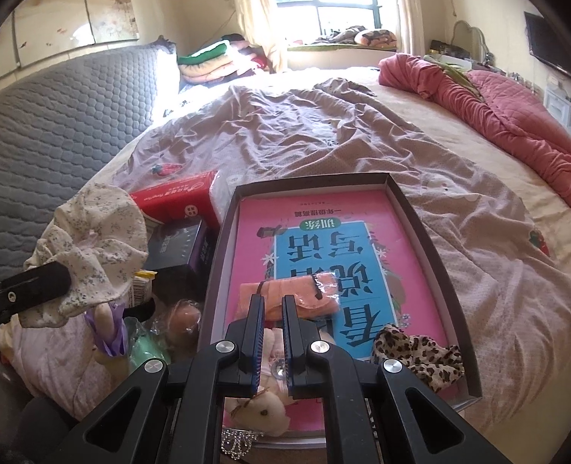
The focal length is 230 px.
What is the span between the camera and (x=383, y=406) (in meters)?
0.05

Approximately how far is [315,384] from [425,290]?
7.68 inches

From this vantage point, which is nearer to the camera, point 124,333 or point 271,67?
point 124,333

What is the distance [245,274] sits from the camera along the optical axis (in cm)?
25.0

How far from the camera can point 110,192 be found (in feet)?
0.41

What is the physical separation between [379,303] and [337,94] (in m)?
0.69

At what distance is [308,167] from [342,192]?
75 mm

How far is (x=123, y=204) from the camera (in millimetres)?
127

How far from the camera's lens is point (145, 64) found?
3.207ft

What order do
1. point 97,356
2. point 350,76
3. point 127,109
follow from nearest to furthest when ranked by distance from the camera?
point 97,356 → point 127,109 → point 350,76

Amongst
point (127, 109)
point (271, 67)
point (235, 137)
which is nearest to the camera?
point (235, 137)

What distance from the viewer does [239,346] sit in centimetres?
8.0

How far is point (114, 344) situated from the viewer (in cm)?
13.3

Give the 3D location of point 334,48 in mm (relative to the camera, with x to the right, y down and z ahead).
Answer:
(616, -2229, 2133)

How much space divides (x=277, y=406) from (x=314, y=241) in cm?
18.6

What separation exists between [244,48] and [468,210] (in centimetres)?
252.2

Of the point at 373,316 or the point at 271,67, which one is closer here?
the point at 373,316

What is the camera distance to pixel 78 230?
10.3 centimetres

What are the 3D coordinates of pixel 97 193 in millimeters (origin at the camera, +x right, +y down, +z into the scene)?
(-125, -27, 118)

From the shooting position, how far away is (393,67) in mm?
798

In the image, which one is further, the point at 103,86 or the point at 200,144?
the point at 103,86

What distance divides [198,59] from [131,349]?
2.01 meters

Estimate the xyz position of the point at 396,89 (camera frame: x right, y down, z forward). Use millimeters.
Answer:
(529, -673, 861)
